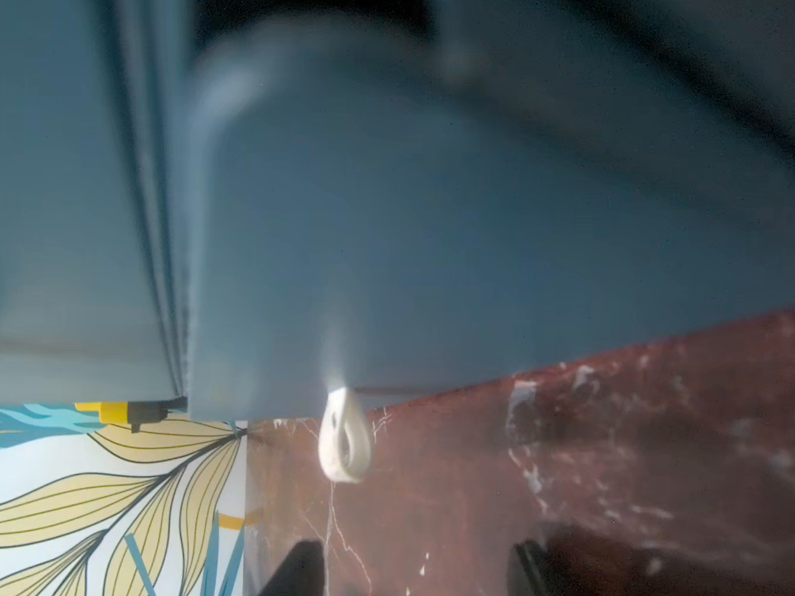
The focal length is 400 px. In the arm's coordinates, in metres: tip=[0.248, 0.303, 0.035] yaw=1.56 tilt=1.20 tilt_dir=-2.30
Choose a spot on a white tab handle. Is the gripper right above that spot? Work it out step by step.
White tab handle: at (344, 442)
Where the gripper would land: (500, 545)
Gap right in the picture ≈ -0.005 m
Gap up in the picture ≈ 0.026 m
Picture right, in the arm's axes = (cos(yaw), sin(yaw)) = (cos(1.56), sin(1.56)) = (0.011, 1.000)
Picture up, in the arm's axes = (-sin(yaw), cos(yaw)) = (-1.000, 0.011)
Move = gap right · picture right + gap up · picture up = -0.005 · (0.011, 1.000) + 0.026 · (-1.000, 0.011) = (-0.026, -0.005) m
Target = tip + move = (0.248, 0.303) + (-0.026, -0.005) = (0.222, 0.298) m
Length of the move = √((-0.026)² + (-0.005)²) = 0.026 m
Lined up (within 0.02 m)? 0.026 ≥ 0.02, so no
